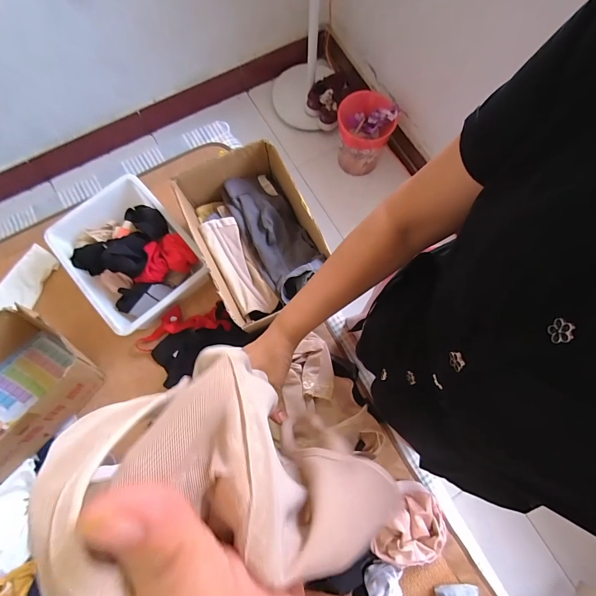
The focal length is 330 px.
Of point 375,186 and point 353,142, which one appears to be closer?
point 353,142

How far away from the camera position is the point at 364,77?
1569 mm

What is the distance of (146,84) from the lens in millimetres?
1581

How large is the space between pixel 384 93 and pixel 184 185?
1.02 m

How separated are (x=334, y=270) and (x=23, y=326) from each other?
76.1 cm

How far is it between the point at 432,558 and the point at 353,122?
4.750 ft

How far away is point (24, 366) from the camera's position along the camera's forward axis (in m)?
0.82

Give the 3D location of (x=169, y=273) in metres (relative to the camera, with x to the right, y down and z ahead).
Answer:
(-0.330, -0.060, 0.862)

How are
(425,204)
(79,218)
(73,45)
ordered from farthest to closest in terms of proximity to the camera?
(73,45) > (79,218) > (425,204)

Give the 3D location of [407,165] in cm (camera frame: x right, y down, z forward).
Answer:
(46.2, -55.2, 138.9)

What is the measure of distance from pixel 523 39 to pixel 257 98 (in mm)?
1079

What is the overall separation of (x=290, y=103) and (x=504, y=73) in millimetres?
942

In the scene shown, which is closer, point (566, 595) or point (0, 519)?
point (0, 519)

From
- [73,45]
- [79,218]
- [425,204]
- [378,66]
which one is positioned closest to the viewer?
[425,204]

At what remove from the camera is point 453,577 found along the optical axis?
2.324 feet

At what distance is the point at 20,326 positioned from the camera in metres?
0.75

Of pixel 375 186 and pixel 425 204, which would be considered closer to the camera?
pixel 425 204

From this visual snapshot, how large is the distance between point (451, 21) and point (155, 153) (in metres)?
0.94

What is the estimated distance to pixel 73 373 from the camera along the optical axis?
695 mm

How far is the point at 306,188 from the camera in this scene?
4.865 ft

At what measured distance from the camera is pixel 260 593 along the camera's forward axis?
105 mm

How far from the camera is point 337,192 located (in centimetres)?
146.6

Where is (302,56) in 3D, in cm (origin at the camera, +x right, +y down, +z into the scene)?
(2.3, -111.4, 157.1)
